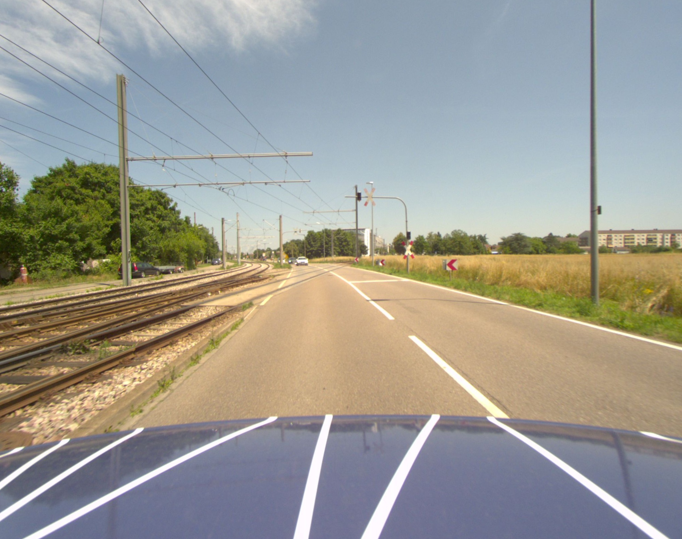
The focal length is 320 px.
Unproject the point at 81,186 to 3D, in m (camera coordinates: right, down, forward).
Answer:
(-28.19, -8.98, 32.79)

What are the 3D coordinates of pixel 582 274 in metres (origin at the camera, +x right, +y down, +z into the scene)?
(7.95, 0.15, 10.72)

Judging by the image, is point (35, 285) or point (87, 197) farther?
point (87, 197)

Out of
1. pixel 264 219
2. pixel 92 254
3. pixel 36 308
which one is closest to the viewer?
pixel 36 308

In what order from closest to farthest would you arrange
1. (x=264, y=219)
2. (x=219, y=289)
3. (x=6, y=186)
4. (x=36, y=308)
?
(x=36, y=308) → (x=219, y=289) → (x=6, y=186) → (x=264, y=219)

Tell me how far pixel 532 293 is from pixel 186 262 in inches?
1771

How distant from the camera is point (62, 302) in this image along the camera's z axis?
1200cm

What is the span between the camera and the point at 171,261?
39633 mm

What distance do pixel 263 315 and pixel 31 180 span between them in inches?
1701

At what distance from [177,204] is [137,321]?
37.7 meters

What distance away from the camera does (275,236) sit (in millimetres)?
67134

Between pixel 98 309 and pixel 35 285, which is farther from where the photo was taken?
pixel 35 285

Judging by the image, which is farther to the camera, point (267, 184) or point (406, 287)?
point (267, 184)

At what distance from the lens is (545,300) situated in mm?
9547

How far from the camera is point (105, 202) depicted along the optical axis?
107ft

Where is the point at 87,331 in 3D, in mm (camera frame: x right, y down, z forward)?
(-6397, 1562, 7761)

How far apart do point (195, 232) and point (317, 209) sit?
85.4ft

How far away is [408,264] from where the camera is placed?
85.3 feet

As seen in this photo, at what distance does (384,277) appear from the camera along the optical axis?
2103 cm

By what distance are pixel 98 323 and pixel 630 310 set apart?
13074 millimetres

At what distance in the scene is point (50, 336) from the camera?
7201mm

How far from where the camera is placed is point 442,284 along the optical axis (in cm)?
1472

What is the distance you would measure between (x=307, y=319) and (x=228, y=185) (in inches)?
505
